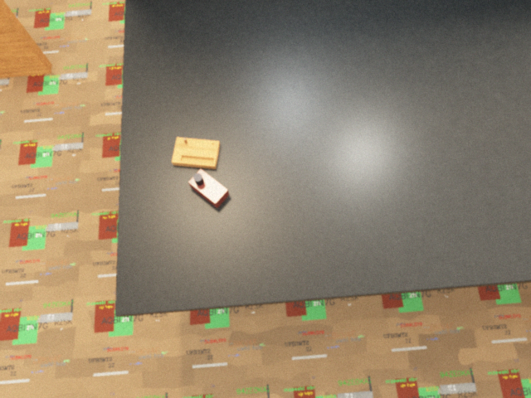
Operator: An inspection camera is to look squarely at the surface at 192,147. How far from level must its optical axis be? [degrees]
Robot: 90°
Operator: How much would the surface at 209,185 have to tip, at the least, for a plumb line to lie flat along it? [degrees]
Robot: 90°
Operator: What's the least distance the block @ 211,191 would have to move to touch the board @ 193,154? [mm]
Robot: 17mm
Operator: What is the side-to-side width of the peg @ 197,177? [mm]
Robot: 22mm
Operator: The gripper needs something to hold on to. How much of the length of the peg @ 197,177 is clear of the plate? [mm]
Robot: 30mm
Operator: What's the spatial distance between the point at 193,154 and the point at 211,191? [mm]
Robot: 124mm
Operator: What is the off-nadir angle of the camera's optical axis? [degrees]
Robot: 20°
